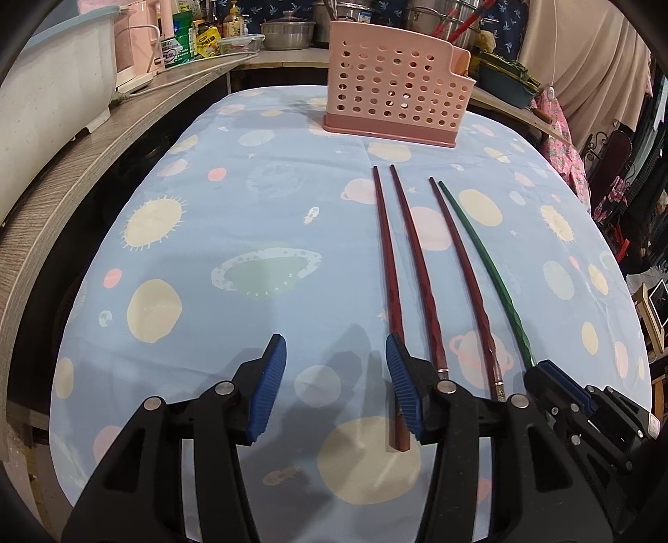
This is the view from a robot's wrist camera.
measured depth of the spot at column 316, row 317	0.149 metres.
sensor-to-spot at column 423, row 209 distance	0.211 metres.
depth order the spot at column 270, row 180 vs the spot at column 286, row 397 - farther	The spot at column 270, row 180.
